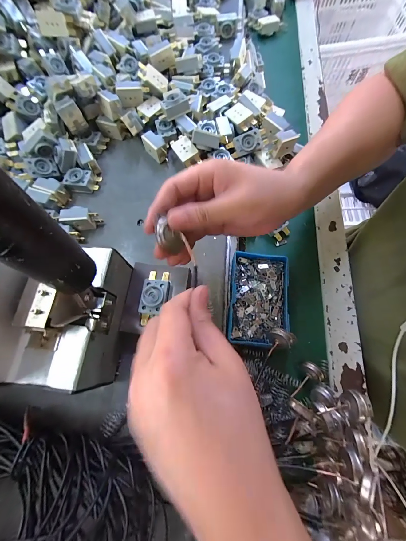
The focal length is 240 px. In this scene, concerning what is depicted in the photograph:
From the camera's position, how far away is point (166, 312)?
0.517 ft

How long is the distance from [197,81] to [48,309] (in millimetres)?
398

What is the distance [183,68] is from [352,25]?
3.231ft

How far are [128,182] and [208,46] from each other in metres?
0.29

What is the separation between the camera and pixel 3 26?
354mm

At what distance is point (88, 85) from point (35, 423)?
408 millimetres

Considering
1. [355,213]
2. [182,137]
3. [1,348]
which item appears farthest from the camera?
[355,213]

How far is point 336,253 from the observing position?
0.33 meters

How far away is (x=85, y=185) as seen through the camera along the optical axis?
0.33m

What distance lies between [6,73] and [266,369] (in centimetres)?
58.7

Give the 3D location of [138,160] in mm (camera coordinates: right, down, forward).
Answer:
(-100, -169, 365)

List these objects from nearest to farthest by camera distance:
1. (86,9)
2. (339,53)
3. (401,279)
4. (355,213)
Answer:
1. (401,279)
2. (86,9)
3. (355,213)
4. (339,53)

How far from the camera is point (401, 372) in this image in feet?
0.84

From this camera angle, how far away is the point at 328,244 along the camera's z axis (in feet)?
1.09

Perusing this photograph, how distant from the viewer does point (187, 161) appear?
0.33 metres

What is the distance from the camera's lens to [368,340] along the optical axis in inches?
11.45

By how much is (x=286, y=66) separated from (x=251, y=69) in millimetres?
132

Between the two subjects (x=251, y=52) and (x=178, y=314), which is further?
(x=251, y=52)

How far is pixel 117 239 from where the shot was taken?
32.2cm

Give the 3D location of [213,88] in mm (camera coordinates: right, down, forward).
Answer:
(17, -289, 375)

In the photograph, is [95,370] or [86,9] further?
[86,9]

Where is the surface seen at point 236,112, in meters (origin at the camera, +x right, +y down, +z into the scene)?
(0.048, -0.227, 0.341)

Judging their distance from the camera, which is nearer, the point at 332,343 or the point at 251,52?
the point at 332,343
